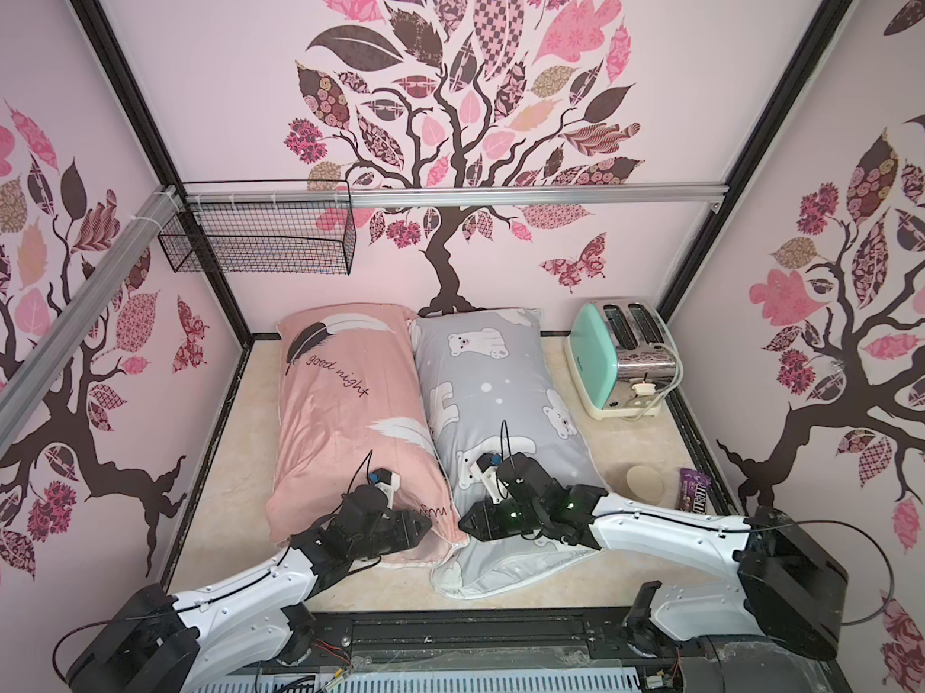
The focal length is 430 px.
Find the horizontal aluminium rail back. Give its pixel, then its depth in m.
(276, 196), 0.927 m
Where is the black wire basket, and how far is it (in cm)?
(291, 229), 98.0 cm
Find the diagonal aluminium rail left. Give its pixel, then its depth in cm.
(161, 208), 84.6 cm
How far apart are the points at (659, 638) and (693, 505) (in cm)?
34.0
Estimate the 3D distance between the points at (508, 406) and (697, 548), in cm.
45.8
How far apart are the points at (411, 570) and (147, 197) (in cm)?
90.5
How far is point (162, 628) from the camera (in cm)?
46.0
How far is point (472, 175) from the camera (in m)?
0.938
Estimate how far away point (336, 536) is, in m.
0.658
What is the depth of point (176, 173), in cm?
89.1
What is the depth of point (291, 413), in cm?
93.1
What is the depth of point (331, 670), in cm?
72.3
